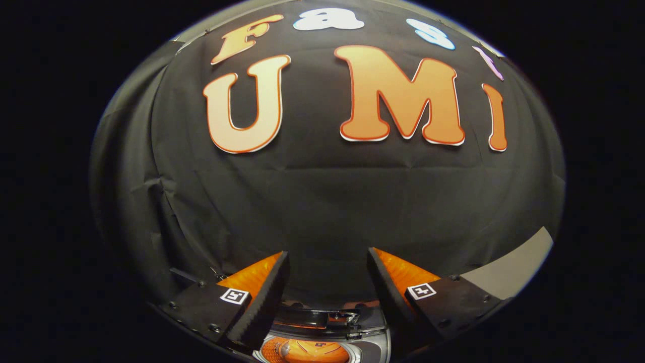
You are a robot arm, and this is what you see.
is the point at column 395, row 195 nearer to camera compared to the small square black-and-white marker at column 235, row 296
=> Nope.
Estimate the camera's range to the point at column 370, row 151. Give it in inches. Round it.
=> 15 inches.
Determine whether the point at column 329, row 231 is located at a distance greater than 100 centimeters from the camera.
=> Nope.
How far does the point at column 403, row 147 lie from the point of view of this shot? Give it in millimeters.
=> I'd estimate 379 millimeters.
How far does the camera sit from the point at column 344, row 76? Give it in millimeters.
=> The depth is 323 millimeters.
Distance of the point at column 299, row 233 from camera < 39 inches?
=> Yep.
